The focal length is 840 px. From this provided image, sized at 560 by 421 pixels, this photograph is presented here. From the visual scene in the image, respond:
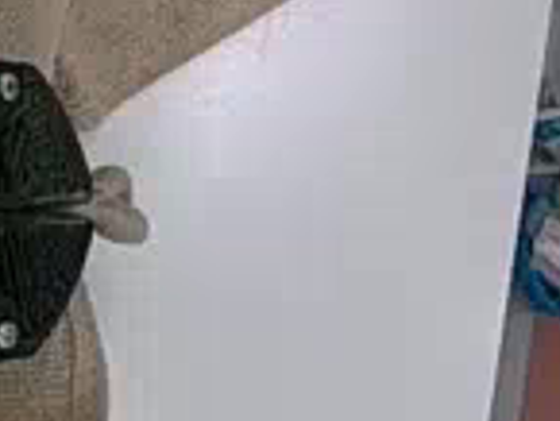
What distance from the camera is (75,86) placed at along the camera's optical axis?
268mm

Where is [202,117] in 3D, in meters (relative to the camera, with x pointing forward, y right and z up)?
(0.308, -0.027, 0.034)

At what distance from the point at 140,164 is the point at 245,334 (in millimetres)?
76

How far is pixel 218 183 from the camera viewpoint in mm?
312

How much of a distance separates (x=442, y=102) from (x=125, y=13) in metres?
0.194

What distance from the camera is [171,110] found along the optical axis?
0.298m

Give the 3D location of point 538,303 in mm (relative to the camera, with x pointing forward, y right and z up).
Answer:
(2178, 692, -248)

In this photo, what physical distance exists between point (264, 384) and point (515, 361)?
2.028m

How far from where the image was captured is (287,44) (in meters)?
0.343

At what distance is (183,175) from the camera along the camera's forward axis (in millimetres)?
300

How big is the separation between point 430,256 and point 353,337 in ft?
0.233

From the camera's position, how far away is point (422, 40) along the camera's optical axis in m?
0.417

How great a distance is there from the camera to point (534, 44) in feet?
1.653

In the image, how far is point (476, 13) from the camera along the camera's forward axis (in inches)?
18.00

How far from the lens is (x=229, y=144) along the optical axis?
31.7cm

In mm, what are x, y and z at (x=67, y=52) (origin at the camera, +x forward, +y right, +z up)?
(268, -65, 49)

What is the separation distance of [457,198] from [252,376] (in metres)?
0.166
